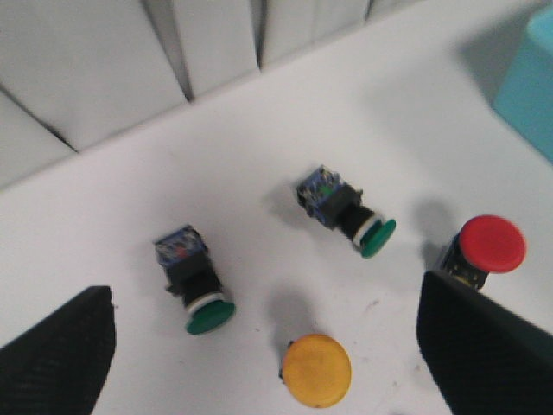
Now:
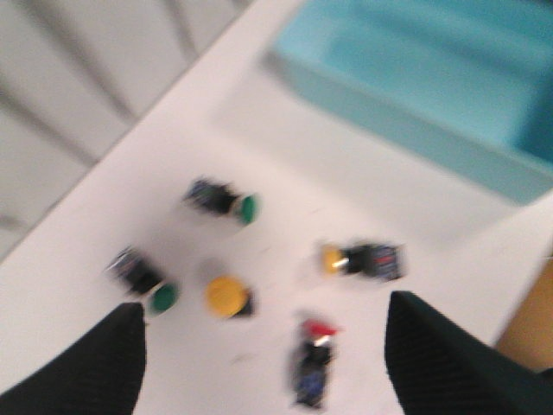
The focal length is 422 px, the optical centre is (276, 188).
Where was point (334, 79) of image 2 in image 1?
out of view
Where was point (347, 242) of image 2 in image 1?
hidden
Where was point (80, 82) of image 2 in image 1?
out of view
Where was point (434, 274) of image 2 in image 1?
out of view
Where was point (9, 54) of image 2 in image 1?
out of view
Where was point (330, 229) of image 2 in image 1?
hidden
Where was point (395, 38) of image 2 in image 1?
out of view
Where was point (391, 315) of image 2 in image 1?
on the gripper
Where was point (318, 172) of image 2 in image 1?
hidden
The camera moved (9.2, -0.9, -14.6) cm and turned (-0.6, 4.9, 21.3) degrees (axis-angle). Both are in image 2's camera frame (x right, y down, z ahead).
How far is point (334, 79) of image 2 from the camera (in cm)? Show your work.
In image 1: out of view, so can't triangulate
Depth ≈ 45.2 cm
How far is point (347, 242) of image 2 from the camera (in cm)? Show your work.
In image 1: hidden, so can't triangulate
Depth ≈ 46.7 cm
